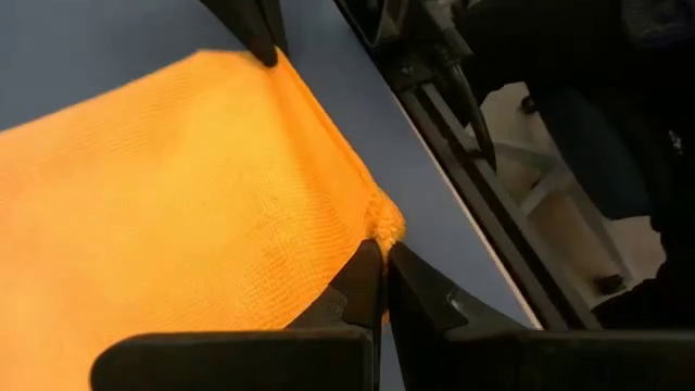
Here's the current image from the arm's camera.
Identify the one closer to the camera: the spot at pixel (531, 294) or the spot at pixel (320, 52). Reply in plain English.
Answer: Looks like the spot at pixel (531, 294).
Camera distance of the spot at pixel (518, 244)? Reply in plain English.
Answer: 14.7 cm, roughly.
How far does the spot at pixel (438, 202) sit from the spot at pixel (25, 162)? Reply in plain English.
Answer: ~17.5 cm
